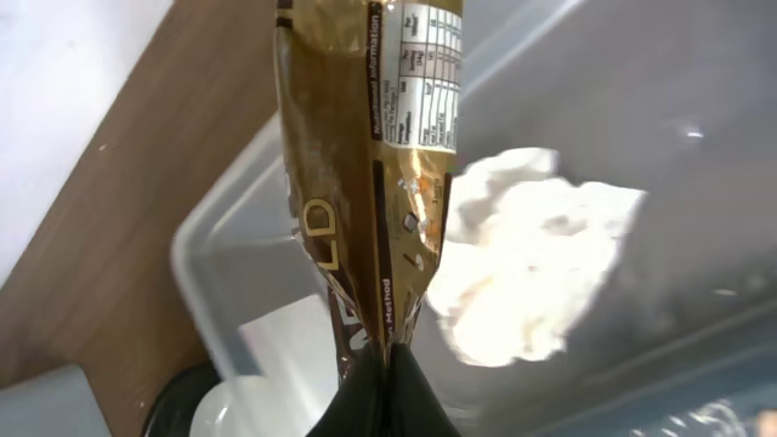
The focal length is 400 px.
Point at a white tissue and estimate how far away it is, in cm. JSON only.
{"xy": [538, 228], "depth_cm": 19.4}
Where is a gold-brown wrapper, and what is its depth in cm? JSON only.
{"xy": [368, 183], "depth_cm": 7.8}
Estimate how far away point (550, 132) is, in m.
0.206
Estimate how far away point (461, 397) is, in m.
0.238
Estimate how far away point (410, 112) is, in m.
0.077
